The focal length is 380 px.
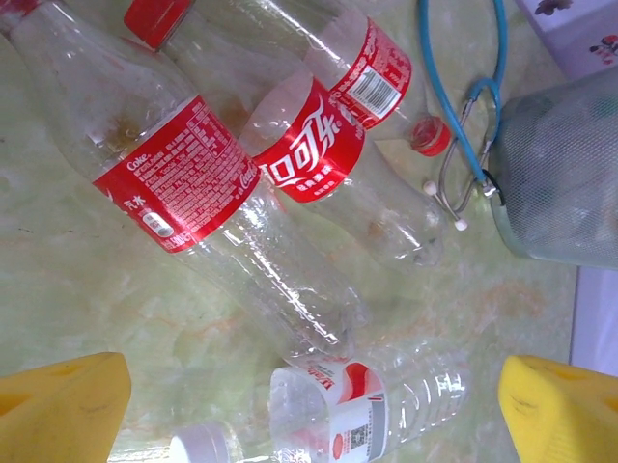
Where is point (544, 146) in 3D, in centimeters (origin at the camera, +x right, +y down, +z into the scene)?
(25.4, -9.2, 40.6)

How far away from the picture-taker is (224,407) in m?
0.230

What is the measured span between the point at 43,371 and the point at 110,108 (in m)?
0.106

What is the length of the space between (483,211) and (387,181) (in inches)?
9.54

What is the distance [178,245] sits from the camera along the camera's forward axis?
0.547 feet

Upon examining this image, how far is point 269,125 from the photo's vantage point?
0.188 m

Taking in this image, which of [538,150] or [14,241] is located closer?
[14,241]

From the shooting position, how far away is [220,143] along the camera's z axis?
16.5cm

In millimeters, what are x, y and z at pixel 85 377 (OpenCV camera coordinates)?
(-45, 29, 76)

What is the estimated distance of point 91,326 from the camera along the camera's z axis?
7.28 inches

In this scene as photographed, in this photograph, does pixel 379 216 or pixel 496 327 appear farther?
pixel 496 327

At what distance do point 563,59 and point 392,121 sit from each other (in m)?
0.515

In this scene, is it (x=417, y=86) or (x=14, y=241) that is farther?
(x=417, y=86)

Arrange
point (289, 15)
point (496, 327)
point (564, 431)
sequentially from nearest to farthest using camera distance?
1. point (564, 431)
2. point (289, 15)
3. point (496, 327)

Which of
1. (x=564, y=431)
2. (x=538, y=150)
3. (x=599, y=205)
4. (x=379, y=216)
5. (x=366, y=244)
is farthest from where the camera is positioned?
(x=538, y=150)

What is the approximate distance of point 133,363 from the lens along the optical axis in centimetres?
19.8

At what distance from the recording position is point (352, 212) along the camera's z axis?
0.240 m

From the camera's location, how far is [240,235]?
0.174 metres

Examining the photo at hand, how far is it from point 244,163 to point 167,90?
1.72 inches

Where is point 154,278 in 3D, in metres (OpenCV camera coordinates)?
(-0.084, 0.025, 0.204)

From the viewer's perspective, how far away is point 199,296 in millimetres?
220

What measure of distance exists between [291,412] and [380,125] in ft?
0.638

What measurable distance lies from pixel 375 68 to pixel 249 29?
76 millimetres
